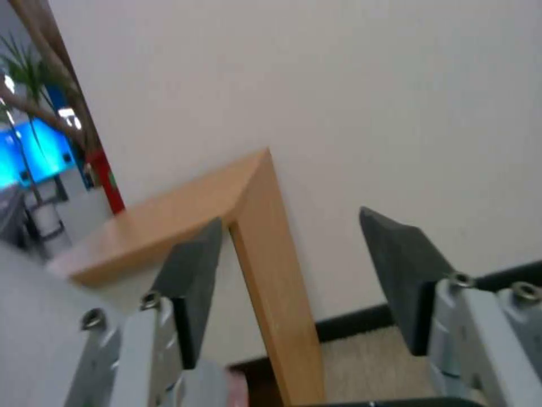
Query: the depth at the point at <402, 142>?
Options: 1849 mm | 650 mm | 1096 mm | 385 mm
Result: 650 mm
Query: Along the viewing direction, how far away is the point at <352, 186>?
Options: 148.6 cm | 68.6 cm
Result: 68.6 cm
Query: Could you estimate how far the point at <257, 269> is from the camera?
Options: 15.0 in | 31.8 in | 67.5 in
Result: 15.0 in
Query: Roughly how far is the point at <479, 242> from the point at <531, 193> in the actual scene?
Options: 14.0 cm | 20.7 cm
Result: 14.0 cm
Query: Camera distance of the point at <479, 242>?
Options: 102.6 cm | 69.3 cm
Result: 69.3 cm
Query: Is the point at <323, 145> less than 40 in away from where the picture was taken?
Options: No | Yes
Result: Yes
